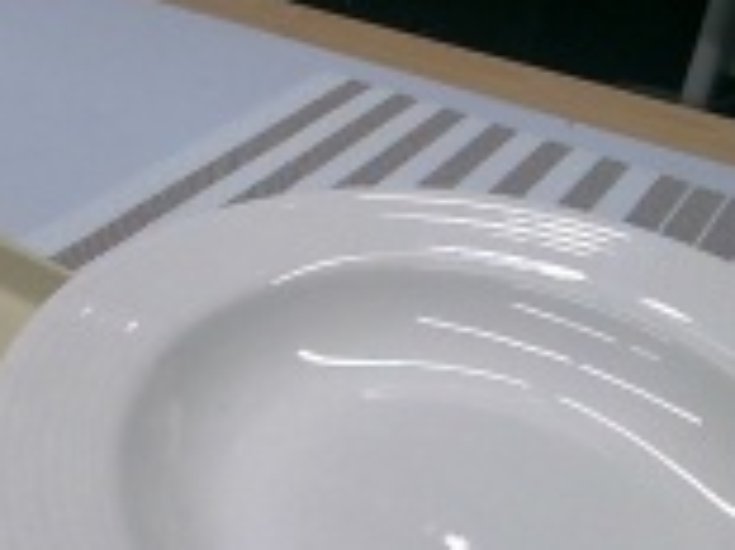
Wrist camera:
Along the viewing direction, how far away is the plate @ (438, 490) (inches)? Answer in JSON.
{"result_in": 9.9}

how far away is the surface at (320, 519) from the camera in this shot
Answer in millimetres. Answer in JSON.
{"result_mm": 239}

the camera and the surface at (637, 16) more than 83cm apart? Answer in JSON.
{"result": true}

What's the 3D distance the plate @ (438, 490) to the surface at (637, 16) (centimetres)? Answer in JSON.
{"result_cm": 176.1}

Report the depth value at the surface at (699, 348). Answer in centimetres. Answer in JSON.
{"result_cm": 27.9}

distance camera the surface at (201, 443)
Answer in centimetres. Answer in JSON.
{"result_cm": 24.5}

